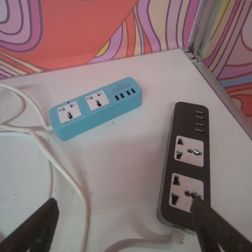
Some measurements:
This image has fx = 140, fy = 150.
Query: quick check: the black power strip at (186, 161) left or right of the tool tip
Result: My answer: right.
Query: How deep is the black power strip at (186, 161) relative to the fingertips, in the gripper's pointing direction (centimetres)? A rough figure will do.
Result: 8 centimetres forward.
